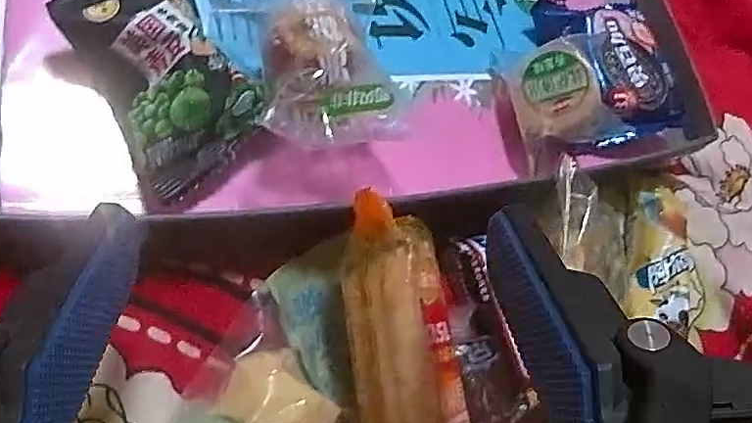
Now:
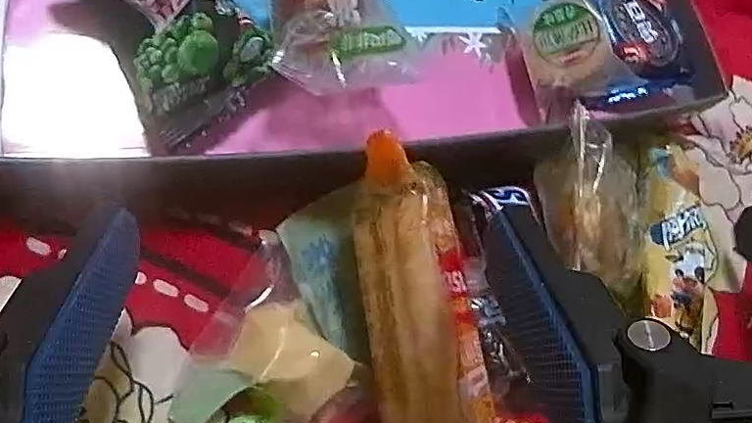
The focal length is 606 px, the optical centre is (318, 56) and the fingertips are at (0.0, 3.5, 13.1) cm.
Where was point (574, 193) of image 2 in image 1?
[559, 243]
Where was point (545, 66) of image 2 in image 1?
[534, 114]
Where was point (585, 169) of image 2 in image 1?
[570, 220]
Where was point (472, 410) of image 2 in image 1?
out of view
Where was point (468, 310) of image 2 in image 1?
[452, 358]
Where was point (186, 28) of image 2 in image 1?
[179, 84]
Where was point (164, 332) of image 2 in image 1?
[158, 376]
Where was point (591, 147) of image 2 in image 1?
[577, 198]
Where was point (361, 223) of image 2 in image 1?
[349, 276]
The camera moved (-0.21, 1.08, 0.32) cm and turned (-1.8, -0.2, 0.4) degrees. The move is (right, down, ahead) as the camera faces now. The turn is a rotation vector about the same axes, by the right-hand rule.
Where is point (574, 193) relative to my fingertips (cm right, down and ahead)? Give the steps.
Match in image 1: (559, 243)
Lens distortion: too large to triangulate
Depth ≈ 17.6 cm
Right of the camera ≈ 8.1 cm
Down from the camera ≈ 4.3 cm
Offset = (right, down, depth) - fingertips = (8.1, 4.3, 17.6) - (0.0, 3.5, 13.1) = (8.1, 0.8, 4.5) cm
Is that point where the fingertips would close? no
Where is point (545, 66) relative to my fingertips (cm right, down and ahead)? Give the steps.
Match in image 1: (534, 114)
Lens distortion: too large to triangulate
Depth ≈ 21.3 cm
Right of the camera ≈ 8.4 cm
Down from the camera ≈ 0.4 cm
Offset = (right, down, depth) - fingertips = (8.4, 0.4, 21.3) - (0.0, 3.5, 13.1) = (8.4, -3.1, 8.2) cm
Is that point where the fingertips would close? no
